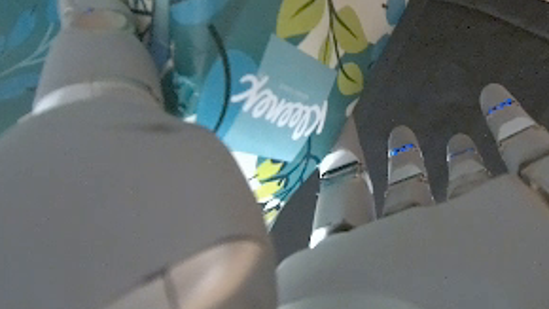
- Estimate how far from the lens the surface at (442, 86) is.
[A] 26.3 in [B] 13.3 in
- A
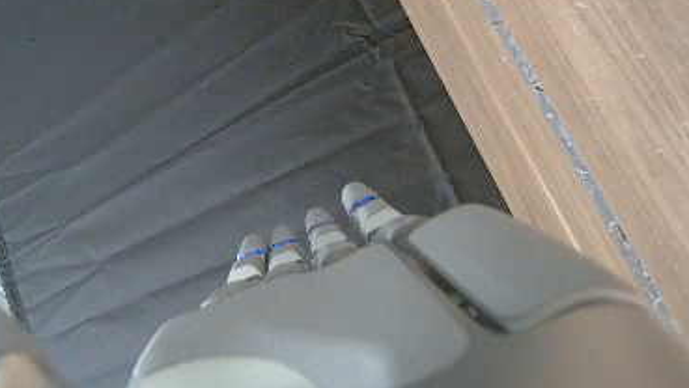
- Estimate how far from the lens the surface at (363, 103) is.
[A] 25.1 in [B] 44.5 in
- A
